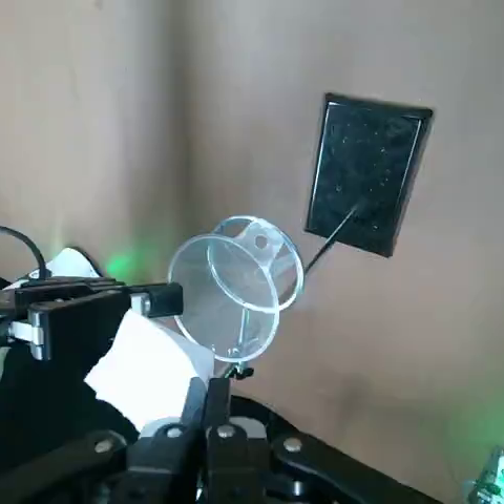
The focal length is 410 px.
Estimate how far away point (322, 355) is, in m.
0.749
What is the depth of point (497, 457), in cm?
65.1
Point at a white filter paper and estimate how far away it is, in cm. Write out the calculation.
Location: (145, 369)
Endpoints: (124, 416), (176, 333)
Apparent size = √((176 − 124)² + (416 − 333)²) = 98 px
Physical size ≈ 4.0 cm
Distance from the camera = focal length × physical size / apparent size = 410 × 4.0 / 98 = 16.7 cm
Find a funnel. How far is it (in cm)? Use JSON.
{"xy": [236, 278], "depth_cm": 33.8}
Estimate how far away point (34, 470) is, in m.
0.092
